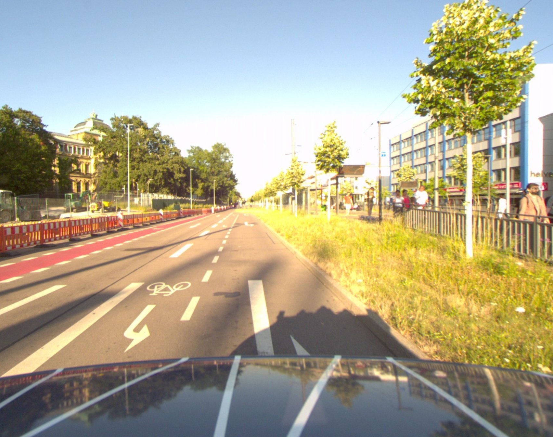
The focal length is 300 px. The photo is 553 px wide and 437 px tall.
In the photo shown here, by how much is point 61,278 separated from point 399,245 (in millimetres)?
8907

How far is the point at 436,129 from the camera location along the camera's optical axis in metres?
6.26

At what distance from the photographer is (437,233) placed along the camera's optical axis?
952 cm

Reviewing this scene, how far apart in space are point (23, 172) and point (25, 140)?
15.5 feet

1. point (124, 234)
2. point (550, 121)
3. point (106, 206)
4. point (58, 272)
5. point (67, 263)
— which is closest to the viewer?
point (58, 272)

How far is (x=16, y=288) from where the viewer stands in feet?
19.4

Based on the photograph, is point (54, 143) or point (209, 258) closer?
point (209, 258)

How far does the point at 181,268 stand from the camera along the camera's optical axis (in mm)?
7625

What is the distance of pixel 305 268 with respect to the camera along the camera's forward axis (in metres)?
7.22

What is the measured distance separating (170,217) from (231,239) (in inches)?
922

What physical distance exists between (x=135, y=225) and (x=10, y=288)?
58.0 ft

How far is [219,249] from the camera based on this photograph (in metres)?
10.8

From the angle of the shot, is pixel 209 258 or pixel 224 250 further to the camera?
pixel 224 250

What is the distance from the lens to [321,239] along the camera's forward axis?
11651mm

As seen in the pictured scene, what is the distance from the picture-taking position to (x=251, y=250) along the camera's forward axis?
34.4 feet

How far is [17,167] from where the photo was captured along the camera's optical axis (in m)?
36.3

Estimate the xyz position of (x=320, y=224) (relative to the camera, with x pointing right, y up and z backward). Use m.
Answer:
(2.26, -0.29, -16.59)

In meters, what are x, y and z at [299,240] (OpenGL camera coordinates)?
(0.78, -0.84, -11.78)

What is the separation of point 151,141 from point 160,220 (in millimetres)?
52480

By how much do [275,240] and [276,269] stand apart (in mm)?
5681

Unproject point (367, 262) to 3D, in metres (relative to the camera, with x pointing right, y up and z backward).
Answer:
(2.00, -0.99, -7.12)

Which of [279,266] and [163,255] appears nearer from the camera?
[279,266]

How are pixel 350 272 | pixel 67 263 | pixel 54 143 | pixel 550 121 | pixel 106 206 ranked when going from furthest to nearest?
pixel 54 143, pixel 550 121, pixel 106 206, pixel 67 263, pixel 350 272
